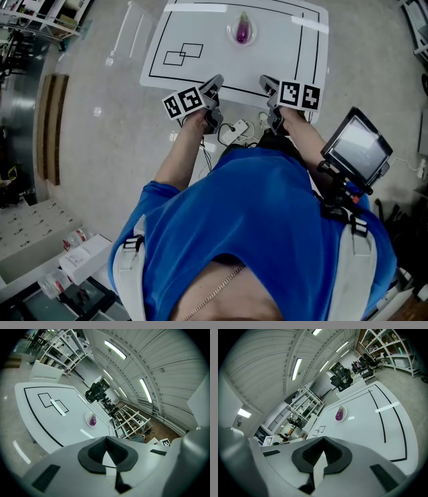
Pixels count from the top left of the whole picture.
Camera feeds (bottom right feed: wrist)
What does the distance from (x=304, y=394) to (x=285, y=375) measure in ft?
5.977

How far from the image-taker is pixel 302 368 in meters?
2.123

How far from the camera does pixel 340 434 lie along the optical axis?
27.1 centimetres

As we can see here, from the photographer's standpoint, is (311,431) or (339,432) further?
(311,431)

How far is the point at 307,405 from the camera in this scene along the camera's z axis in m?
3.418

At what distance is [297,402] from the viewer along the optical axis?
3050 mm

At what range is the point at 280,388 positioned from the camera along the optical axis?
6.881ft

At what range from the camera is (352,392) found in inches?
19.51

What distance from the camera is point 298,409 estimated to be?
2.941 m

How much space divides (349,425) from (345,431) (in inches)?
1.60

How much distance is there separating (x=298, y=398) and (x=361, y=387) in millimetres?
3251

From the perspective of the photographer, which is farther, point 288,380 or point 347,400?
point 288,380

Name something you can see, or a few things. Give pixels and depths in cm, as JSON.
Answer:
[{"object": "eggplant", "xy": [339, 414], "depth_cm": 33.0}]

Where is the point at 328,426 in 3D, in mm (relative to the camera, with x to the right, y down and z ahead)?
(34, 127, 421)

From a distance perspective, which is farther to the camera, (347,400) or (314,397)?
(314,397)

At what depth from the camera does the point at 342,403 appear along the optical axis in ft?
1.677

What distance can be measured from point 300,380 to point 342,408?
420.2cm

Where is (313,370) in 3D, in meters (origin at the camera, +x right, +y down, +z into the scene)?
(-0.831, -3.385, 3.280)
